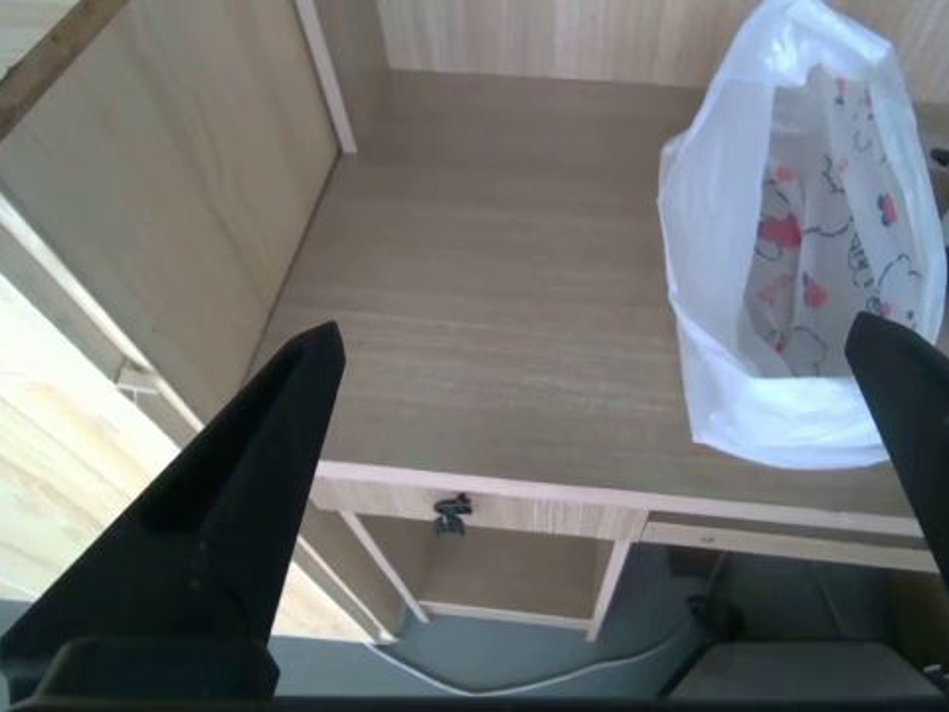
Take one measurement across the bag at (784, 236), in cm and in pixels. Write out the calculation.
Real span ≈ 16.6 cm
Edges: (664, 251), (937, 218)
Span in the image = sqrt((937 - 664)^2 + (251 - 218)^2) = 275 px
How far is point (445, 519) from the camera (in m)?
0.499
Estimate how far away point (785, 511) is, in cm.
43.5
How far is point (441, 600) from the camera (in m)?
0.960
